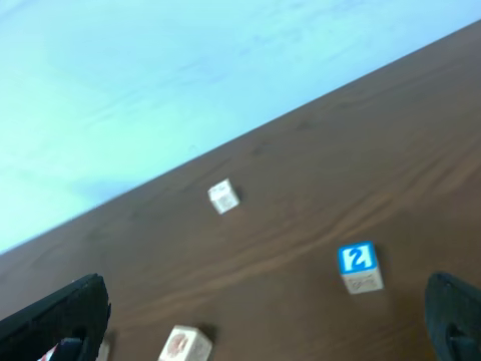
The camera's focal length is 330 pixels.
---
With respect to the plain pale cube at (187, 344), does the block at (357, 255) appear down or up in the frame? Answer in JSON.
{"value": "up"}
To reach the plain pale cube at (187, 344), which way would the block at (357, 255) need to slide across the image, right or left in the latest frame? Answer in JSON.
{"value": "left"}
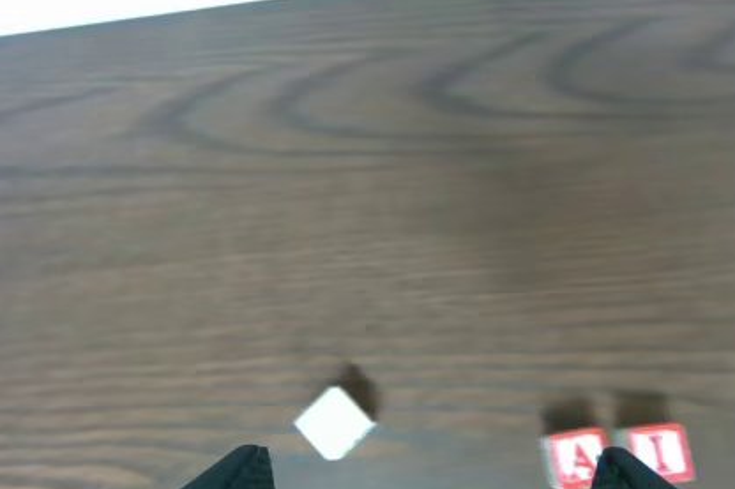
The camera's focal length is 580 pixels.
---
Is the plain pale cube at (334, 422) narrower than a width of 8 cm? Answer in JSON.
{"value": true}
